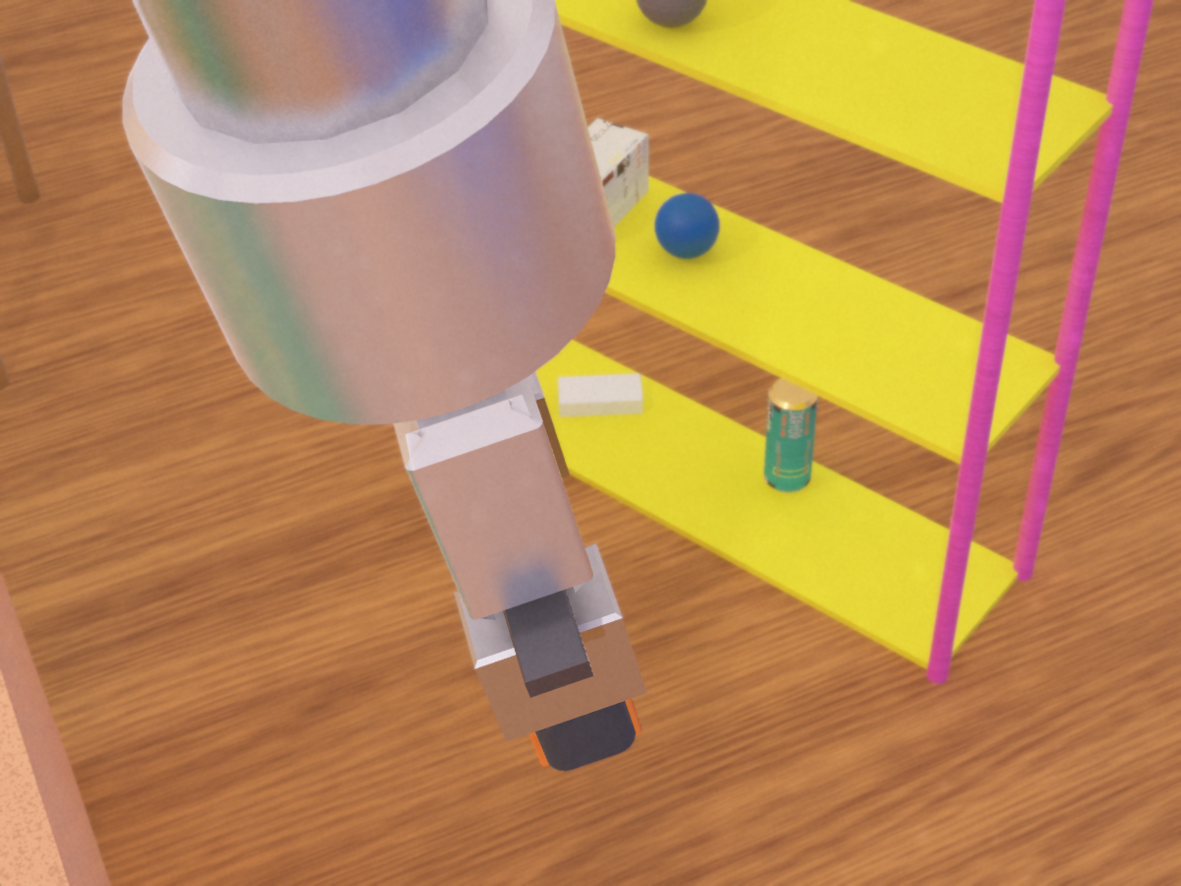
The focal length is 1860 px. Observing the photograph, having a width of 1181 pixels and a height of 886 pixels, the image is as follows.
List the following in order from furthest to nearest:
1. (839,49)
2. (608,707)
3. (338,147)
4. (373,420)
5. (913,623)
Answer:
1. (913,623)
2. (839,49)
3. (608,707)
4. (373,420)
5. (338,147)

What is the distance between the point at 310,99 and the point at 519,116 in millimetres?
33

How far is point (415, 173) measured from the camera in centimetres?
28.4

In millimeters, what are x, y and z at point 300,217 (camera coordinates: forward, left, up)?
(287, 45, 35)

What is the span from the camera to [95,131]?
2632mm

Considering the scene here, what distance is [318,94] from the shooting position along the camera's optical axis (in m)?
0.282

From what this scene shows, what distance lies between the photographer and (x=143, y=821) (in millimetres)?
1789

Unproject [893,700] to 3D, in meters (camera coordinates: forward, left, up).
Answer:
(1.874, -0.304, -0.259)

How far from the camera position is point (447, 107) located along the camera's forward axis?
0.942 feet

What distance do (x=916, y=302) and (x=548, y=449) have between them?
156.1cm

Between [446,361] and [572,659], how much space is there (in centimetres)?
7.0

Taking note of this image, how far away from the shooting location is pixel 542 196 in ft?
1.000

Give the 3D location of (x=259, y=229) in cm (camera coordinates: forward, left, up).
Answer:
(29.1, 5.2, 3.3)

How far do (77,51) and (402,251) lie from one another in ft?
8.715

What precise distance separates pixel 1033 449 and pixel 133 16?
1555 mm

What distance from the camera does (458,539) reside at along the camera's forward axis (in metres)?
0.340

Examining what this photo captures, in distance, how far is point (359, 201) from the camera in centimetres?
28.5

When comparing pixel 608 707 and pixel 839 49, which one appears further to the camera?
pixel 839 49

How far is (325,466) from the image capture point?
7.004ft

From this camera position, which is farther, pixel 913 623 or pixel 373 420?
pixel 913 623

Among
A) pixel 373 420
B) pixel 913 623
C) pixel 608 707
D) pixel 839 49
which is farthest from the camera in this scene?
pixel 913 623

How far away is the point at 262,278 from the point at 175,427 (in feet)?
6.352
